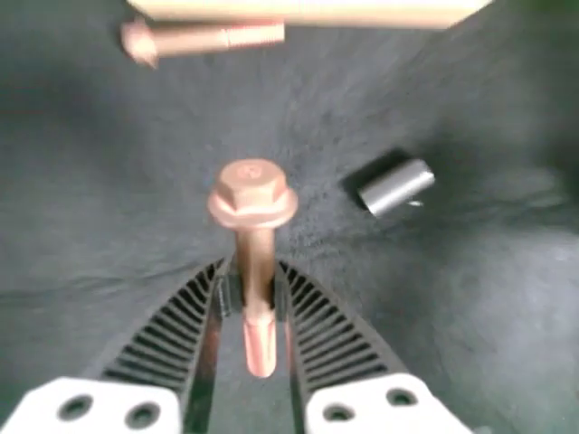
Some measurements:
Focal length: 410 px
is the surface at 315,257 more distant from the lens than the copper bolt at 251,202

yes

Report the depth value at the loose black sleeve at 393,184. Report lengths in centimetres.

19.9 cm

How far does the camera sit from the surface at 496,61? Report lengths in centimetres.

18.9 cm

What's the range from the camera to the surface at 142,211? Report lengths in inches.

8.3 in

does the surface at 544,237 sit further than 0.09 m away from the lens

yes

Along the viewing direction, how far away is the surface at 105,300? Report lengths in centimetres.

22.5 cm

